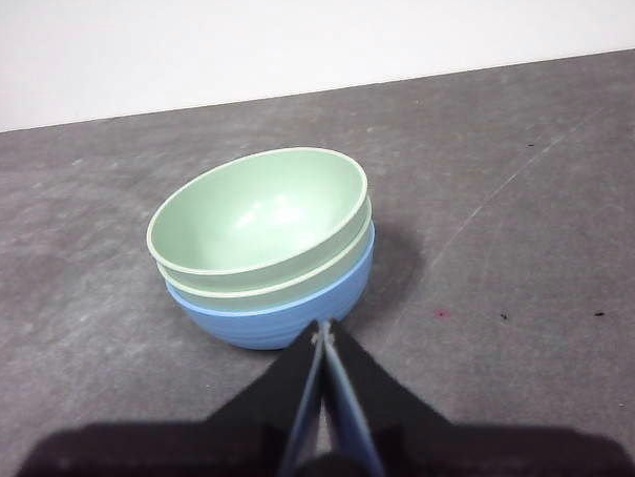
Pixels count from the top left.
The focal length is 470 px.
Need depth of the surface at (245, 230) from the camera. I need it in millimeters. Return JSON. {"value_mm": 353}
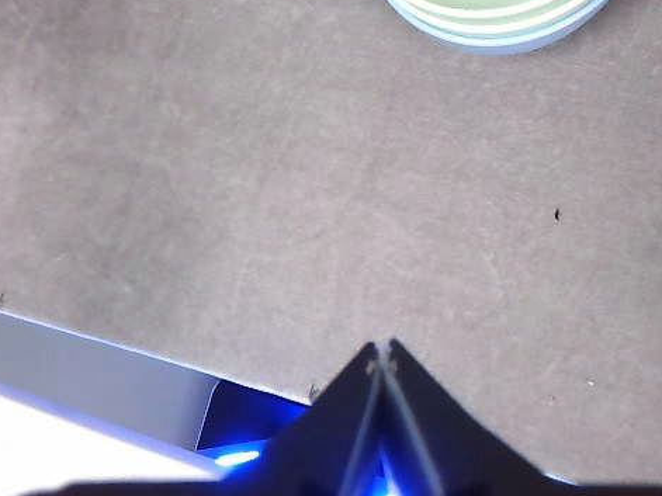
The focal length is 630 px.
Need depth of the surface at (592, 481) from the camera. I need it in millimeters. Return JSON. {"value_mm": 305}
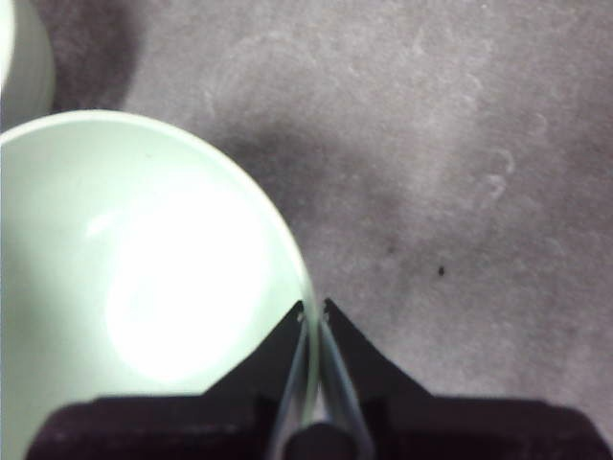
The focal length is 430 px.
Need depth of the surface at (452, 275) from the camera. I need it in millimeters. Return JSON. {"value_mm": 197}
